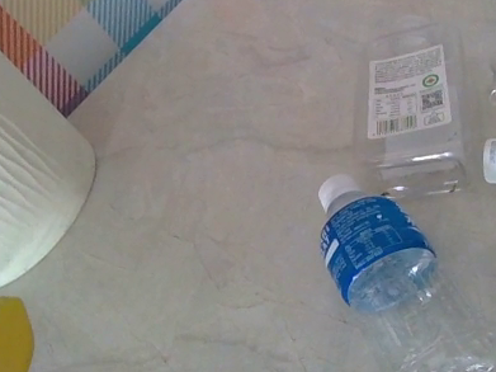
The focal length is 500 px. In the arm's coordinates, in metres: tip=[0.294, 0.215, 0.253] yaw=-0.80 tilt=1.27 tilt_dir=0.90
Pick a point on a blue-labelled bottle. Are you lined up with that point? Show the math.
Blue-labelled bottle: pixel (377, 257)
Where the gripper would land, going straight down: below the image
Gap right in the image ≈ -0.014 m
Gap up in the image ≈ 0.113 m
Image right, in the arm's axes = (cos(yaw), sin(yaw)) = (cos(-0.80), sin(-0.80)) = (0.697, -0.717)
Image up, in the arm's axes = (-sin(yaw), cos(yaw)) = (0.717, 0.697)
Move = gap right × image right + gap up × image up = -0.014 × (0.697, -0.717) + 0.113 × (0.717, 0.697) = (0.071, 0.089) m
Target = tip + move = (0.294, 0.215) + (0.071, 0.089) = (0.365, 0.304) m
Length of the move = √(0.071² + 0.089²) = 0.114 m
Lined up (within 0.02 m)? 0.114 ≥ 0.02, so no
